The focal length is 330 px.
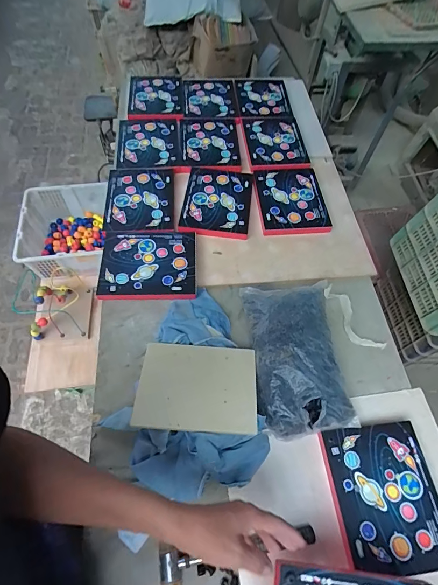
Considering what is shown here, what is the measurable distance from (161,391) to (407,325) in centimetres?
114.5

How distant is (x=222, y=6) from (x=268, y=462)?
1.90 m

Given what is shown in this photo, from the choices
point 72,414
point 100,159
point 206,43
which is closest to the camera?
point 72,414

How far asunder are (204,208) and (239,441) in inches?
20.95

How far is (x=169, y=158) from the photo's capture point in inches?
34.74

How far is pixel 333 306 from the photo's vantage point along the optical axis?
0.70 m

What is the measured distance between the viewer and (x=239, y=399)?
21.88 inches

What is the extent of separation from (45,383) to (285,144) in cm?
105.2

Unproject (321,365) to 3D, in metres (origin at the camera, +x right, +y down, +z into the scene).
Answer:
(0.186, 0.132, 0.591)

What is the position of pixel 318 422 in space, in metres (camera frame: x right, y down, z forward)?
(0.171, 0.223, 0.562)

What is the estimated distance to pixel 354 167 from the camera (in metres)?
1.80

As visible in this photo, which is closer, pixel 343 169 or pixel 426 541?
pixel 426 541

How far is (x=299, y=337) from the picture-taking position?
602mm

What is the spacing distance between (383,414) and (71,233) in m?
1.26

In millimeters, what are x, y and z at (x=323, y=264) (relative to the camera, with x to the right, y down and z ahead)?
(240, -64, 747)

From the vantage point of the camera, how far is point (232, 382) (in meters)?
0.58

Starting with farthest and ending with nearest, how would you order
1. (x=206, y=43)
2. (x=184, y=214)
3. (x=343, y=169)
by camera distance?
(x=343, y=169) > (x=206, y=43) > (x=184, y=214)

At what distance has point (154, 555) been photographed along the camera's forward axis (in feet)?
1.63

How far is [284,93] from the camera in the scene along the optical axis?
1025 millimetres

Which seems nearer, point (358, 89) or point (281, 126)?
point (281, 126)

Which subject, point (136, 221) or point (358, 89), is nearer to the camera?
point (136, 221)

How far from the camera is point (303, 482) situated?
21.44 inches

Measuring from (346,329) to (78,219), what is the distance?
1.18m
